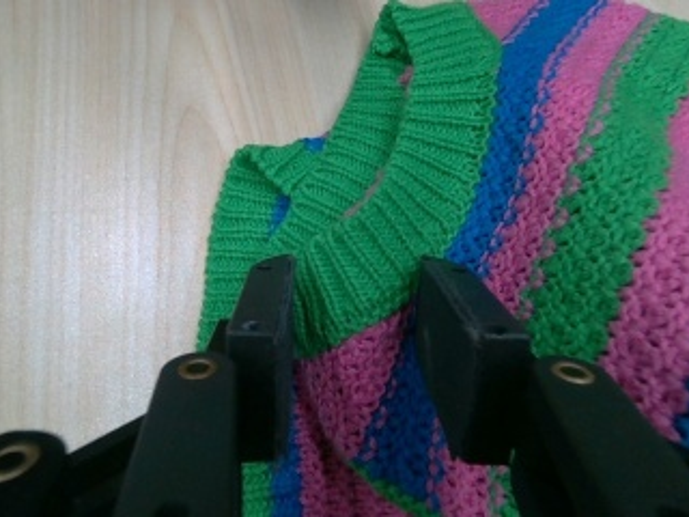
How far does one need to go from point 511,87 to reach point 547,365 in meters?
0.082

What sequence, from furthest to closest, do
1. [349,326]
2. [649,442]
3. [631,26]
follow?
[631,26]
[349,326]
[649,442]

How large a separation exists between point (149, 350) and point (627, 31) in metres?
0.158

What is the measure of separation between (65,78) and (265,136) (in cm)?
6.9

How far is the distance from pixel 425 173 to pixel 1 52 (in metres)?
0.144

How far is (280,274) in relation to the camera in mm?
89

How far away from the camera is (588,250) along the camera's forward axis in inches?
3.82

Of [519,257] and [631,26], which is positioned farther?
[631,26]

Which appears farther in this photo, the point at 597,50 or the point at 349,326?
the point at 597,50

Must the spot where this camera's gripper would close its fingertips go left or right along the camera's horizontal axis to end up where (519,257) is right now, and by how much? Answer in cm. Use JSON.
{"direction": "right", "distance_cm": 3.7}

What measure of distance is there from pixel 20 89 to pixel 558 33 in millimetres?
164

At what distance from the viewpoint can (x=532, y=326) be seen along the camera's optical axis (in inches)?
3.46

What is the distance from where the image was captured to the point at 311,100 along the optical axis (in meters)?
0.148

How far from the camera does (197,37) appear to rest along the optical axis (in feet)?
0.501

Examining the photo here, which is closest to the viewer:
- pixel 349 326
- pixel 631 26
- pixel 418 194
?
pixel 349 326

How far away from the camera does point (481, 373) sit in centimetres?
6.7

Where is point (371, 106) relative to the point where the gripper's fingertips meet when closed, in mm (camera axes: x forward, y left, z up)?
(26, -8, 53)

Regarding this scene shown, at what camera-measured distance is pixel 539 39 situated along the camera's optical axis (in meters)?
0.134

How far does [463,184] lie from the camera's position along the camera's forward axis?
11.5 cm

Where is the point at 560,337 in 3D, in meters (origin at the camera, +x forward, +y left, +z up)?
(0.085, -0.038, -0.014)

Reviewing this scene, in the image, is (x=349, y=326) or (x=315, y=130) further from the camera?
(x=315, y=130)

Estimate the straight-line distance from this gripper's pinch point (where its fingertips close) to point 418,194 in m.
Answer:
0.030

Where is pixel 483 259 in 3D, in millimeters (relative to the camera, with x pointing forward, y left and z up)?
(105, -30, 0)

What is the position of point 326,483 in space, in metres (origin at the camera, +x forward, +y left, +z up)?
(0.099, 0.004, -0.048)

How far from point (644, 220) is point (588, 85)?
0.044 m

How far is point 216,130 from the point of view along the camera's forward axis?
0.140 meters

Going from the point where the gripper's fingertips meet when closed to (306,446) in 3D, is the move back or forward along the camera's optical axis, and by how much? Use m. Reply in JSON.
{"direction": "back", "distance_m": 0.018}
